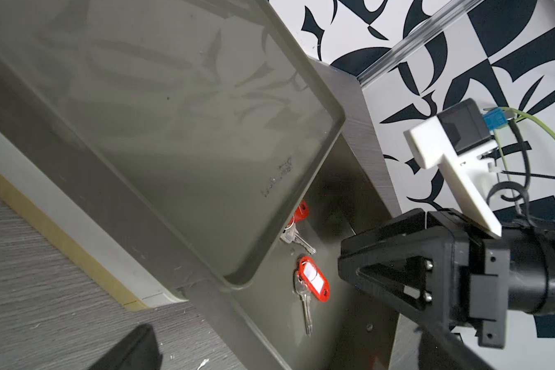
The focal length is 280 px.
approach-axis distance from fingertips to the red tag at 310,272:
13cm
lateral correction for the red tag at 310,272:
right
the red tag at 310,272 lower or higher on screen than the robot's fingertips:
higher
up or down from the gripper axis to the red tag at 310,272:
down
